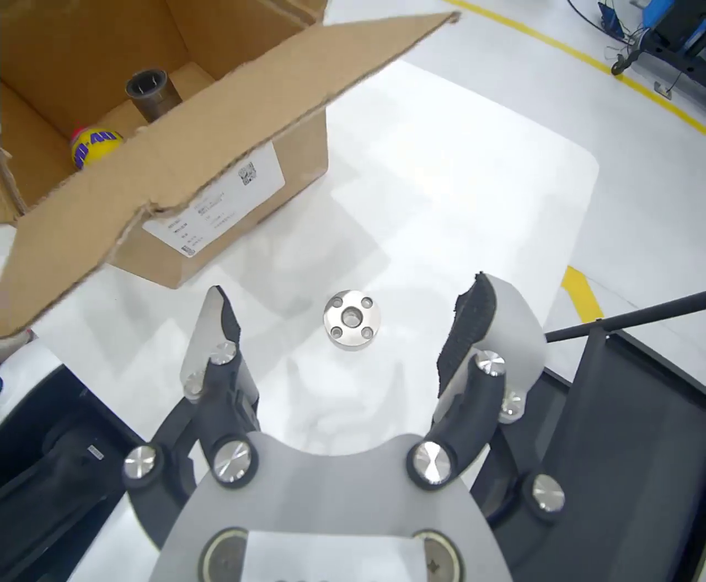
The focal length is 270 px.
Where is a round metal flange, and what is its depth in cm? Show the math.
Location: (351, 314)
Opposite edges: (351, 290), (351, 349)
Span in the image = 349 − 290 = 59 px
Physical span ≈ 5.8 cm
Distance from the camera = focal length × physical span / span in the image = 270 × 5.8 / 59 = 26.5 cm
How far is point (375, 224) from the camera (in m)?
0.309
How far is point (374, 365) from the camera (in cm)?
26.4
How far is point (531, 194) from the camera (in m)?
0.316
